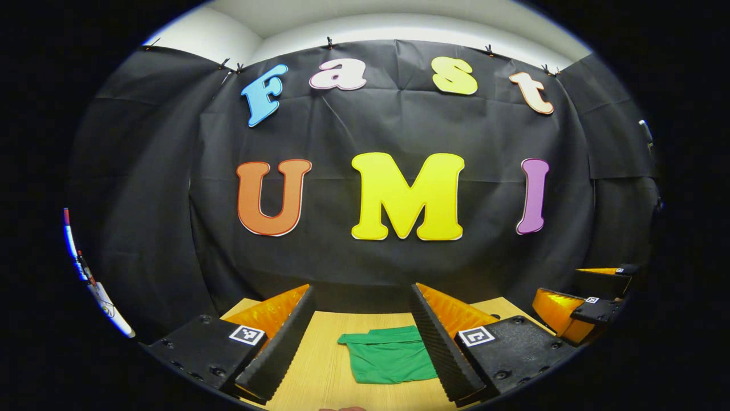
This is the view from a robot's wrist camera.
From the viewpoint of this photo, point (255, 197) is 481 millimetres away.
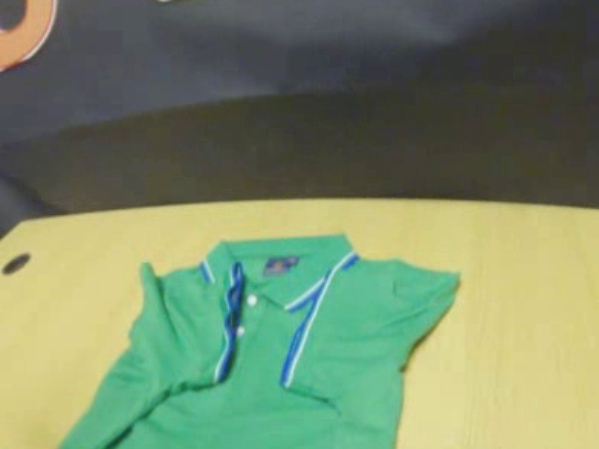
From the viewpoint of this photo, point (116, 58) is 580 millimetres away.
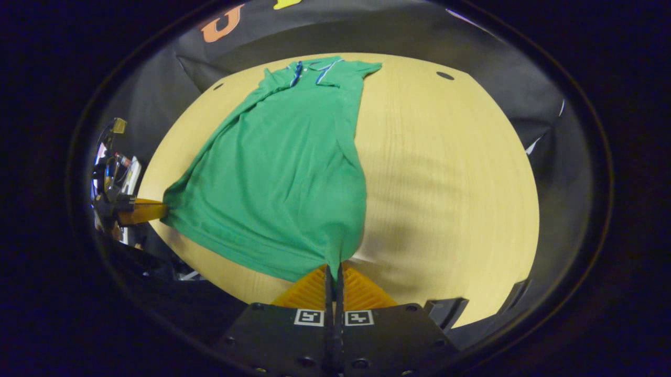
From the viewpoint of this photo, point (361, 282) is 105 millimetres away.
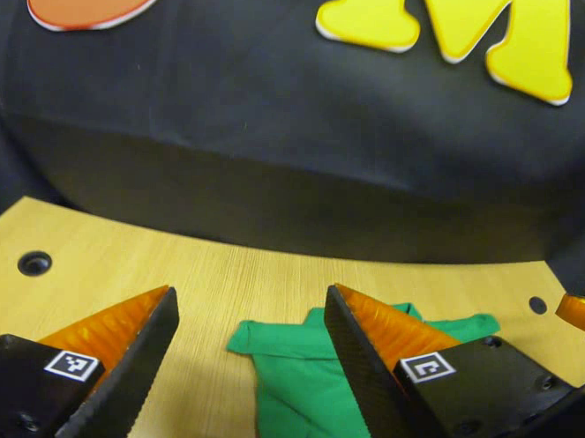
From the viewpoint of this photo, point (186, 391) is 257 millimetres away.
